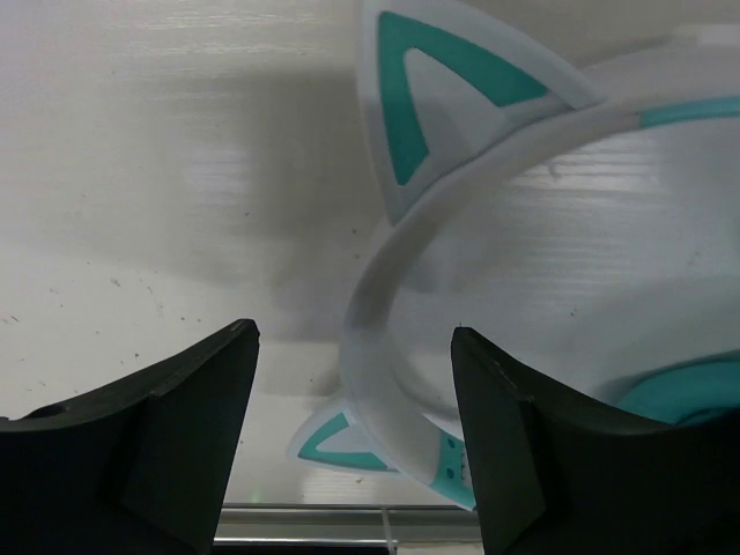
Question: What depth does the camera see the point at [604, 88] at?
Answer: 3.5 inches

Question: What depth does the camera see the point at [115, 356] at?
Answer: 7.3 inches

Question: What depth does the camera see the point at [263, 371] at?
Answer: 7.5 inches

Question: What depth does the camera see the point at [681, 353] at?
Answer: 7.1 inches

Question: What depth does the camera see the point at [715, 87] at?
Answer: 3.3 inches

